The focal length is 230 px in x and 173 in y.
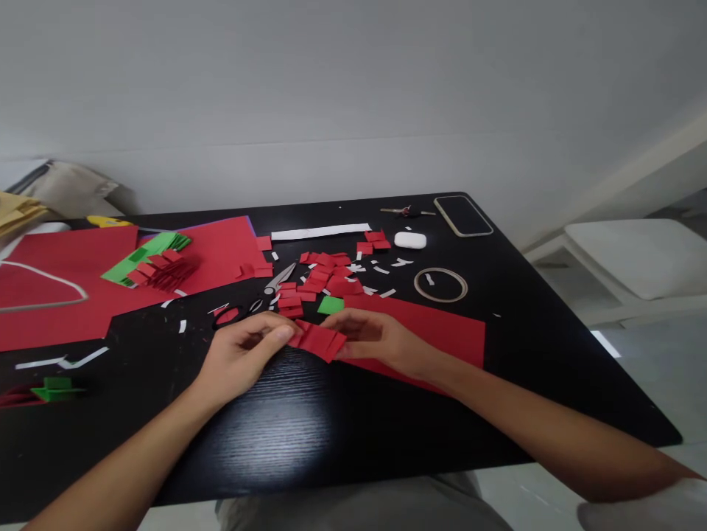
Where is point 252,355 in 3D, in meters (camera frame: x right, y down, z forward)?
(-0.098, 0.116, 0.217)

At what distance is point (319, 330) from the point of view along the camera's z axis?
26.5 cm

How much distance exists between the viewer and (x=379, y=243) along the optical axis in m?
0.474

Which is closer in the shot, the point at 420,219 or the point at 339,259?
the point at 339,259

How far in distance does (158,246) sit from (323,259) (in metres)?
0.313

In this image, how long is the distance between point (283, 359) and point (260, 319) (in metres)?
0.312

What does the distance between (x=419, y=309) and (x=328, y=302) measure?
145 millimetres

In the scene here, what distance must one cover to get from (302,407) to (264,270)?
45.9 centimetres

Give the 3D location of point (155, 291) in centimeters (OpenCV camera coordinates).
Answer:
(-34.4, 6.1, 36.3)

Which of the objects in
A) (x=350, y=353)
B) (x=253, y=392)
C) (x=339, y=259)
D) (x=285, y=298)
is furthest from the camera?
(x=253, y=392)

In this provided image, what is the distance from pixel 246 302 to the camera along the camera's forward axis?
36.6 centimetres

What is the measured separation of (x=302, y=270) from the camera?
41.9 centimetres

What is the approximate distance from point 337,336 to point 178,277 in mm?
319

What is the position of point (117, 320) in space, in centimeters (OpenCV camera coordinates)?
(-38.3, 11.9, 33.1)

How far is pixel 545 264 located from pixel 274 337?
1.762 metres

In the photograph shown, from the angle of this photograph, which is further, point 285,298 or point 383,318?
point 285,298

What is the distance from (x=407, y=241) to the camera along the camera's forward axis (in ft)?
1.553

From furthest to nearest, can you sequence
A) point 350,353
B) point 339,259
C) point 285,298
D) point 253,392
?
1. point 253,392
2. point 339,259
3. point 285,298
4. point 350,353

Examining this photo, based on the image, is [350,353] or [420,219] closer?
[350,353]

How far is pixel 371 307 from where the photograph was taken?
38.0 centimetres

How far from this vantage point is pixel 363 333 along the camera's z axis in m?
0.307

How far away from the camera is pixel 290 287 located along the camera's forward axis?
0.390 meters

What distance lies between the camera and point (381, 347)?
9.70 inches
